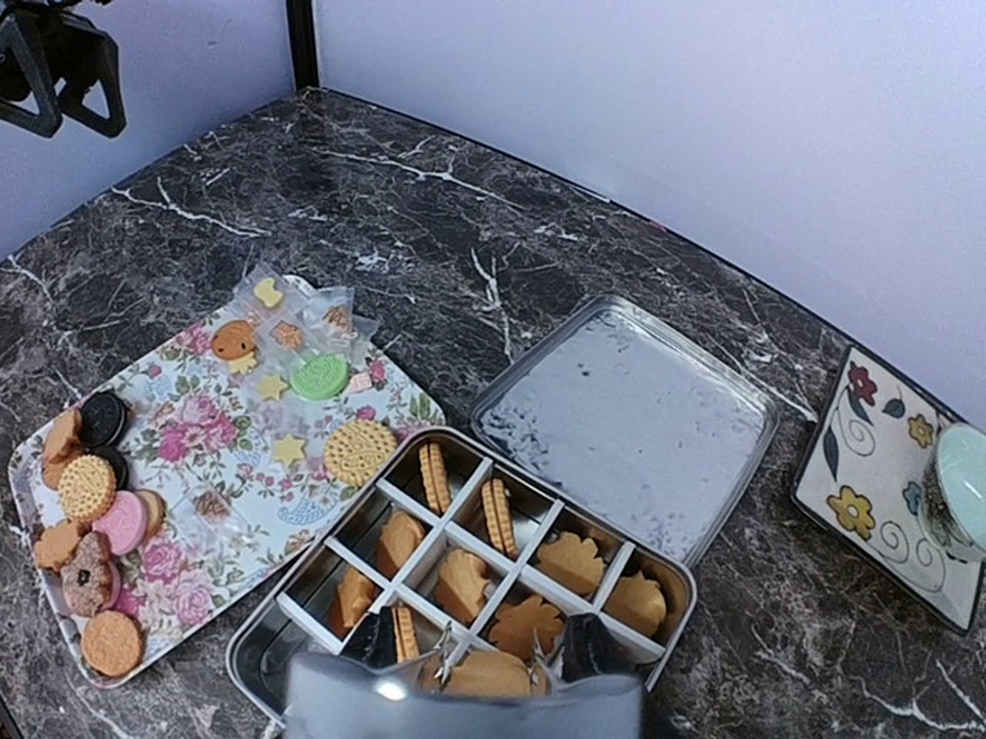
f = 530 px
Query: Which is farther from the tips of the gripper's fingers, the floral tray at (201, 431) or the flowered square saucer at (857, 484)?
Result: The flowered square saucer.
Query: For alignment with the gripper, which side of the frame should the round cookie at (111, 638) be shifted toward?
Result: Right.
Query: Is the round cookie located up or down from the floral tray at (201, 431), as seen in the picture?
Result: Down.
